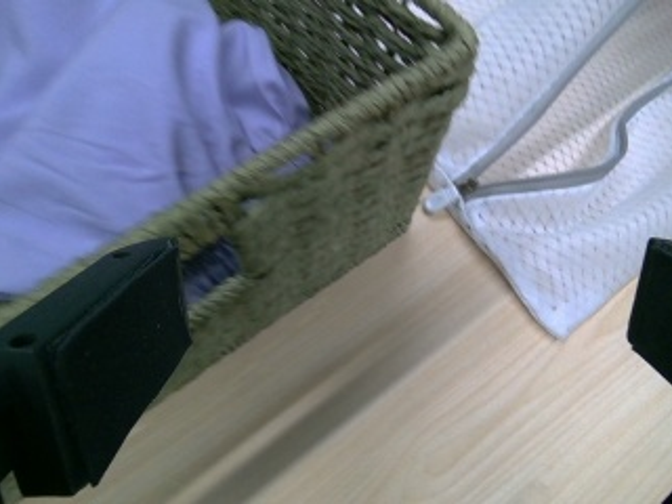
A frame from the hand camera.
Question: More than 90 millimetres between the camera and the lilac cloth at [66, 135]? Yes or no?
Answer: Yes

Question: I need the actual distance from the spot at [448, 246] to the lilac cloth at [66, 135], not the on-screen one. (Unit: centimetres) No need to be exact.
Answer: Estimated: 17 centimetres.

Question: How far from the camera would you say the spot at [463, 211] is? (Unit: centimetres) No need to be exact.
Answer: 24 centimetres from the camera.

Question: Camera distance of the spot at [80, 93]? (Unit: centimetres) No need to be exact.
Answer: About 16 centimetres from the camera.

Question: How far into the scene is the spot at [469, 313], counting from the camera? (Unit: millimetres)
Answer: 221 millimetres, roughly.

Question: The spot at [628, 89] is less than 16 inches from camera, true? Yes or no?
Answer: Yes

